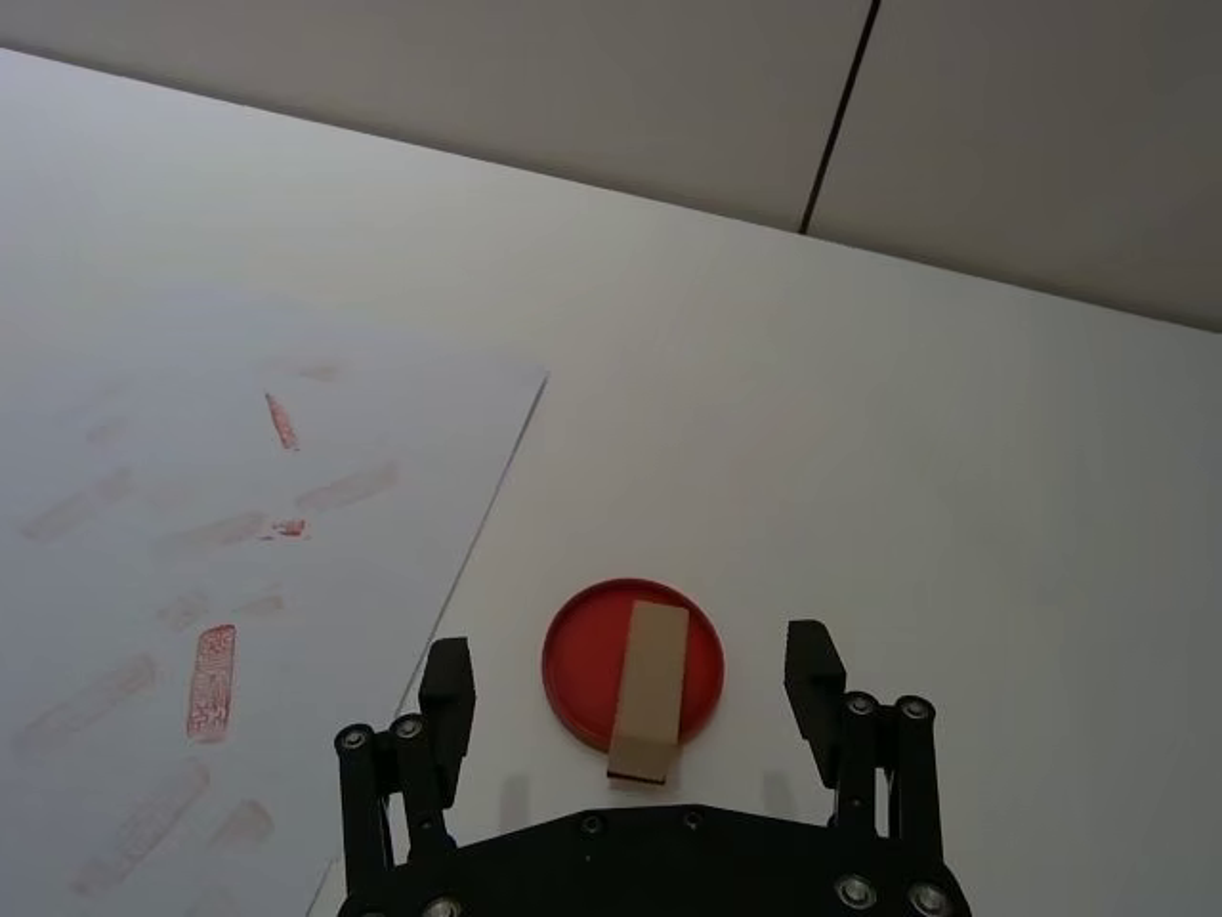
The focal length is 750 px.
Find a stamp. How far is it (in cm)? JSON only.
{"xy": [648, 692], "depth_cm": 22.1}
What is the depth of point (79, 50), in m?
0.48
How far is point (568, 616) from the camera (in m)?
0.28
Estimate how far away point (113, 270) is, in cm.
37.0
